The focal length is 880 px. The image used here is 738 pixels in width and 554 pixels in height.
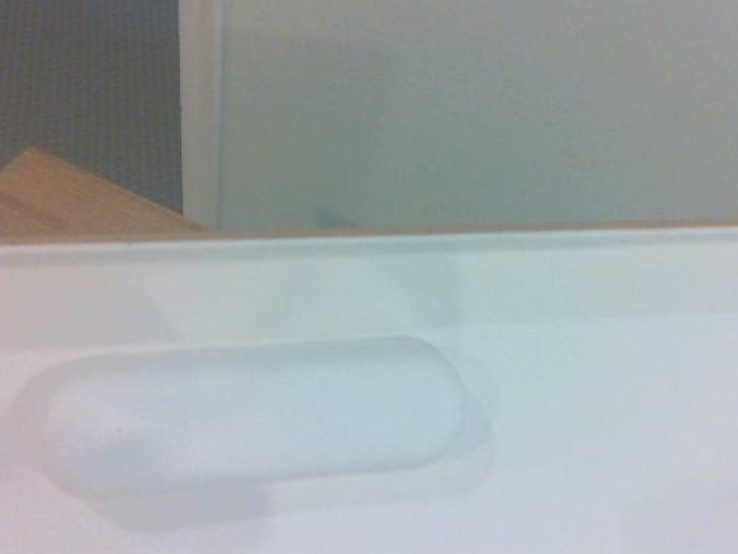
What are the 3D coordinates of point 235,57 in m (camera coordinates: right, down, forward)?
(-0.131, -0.215, 0.884)

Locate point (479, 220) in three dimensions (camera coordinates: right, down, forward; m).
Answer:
(0.113, -0.058, 0.904)

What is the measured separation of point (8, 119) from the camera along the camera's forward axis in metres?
1.65

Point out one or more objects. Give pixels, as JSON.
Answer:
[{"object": "cutout", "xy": [255, 427]}]

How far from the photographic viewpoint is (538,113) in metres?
0.78

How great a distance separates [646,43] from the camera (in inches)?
27.02

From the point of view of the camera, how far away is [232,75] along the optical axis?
2.970 ft

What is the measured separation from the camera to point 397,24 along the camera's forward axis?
2.540 feet

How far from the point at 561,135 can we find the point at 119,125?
1.12 meters

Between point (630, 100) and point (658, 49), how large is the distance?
0.05 metres

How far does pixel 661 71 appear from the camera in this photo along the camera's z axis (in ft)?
2.29

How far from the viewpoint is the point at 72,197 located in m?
0.58

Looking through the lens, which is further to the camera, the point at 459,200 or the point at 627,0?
the point at 459,200

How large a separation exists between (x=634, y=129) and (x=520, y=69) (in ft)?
0.36

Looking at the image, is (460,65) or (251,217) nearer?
(460,65)

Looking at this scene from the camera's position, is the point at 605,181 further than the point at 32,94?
No

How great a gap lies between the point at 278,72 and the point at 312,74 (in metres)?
0.04

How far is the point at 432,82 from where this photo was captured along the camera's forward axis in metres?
0.80
